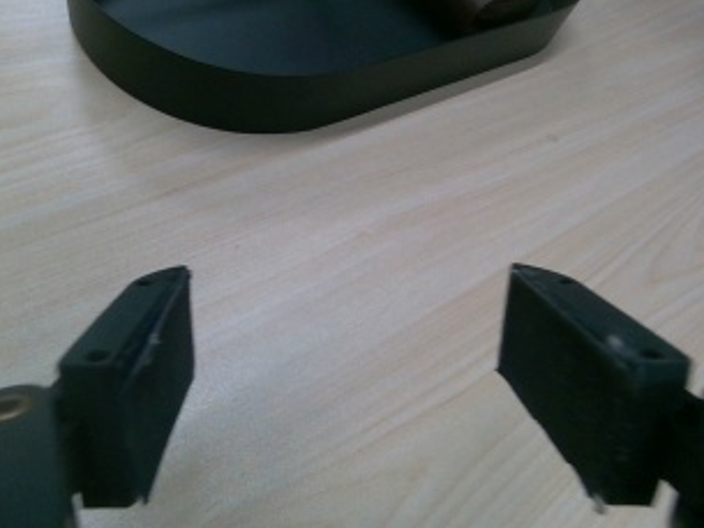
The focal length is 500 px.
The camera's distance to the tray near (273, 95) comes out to 7.2 inches.
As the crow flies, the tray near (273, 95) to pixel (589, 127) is 6.9 inches.
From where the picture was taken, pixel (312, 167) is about 7.8 inches away.
